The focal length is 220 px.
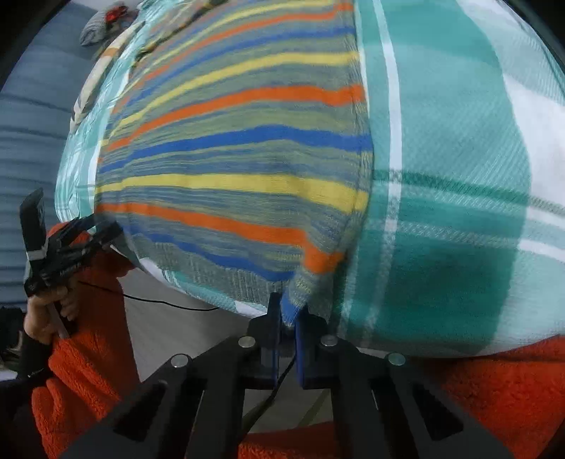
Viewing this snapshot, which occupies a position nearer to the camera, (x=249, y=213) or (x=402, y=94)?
(x=402, y=94)

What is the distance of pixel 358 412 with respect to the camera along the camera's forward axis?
47 millimetres

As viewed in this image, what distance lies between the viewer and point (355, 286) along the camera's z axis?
0.12m

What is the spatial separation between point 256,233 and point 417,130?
113 millimetres

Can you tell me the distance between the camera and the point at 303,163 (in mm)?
112

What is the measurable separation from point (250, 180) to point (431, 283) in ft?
0.40

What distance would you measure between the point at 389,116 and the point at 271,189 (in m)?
0.08

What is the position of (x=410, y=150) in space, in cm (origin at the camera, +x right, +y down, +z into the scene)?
(6.1, -4.4, 8.4)

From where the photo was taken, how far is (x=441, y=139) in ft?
0.25

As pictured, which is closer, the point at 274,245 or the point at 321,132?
the point at 321,132

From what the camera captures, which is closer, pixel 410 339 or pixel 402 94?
pixel 402 94

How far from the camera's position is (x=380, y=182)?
95 mm

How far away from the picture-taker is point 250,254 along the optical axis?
148 millimetres

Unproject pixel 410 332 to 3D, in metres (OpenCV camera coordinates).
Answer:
(0.076, 0.053, 0.106)

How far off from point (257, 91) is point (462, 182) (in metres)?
0.13

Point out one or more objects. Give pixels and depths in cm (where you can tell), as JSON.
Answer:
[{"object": "black cable", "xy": [166, 303]}, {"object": "checked cloth", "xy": [441, 177], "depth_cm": 8.0}]

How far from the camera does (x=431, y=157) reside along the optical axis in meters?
0.08

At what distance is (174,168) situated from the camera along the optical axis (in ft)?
0.52
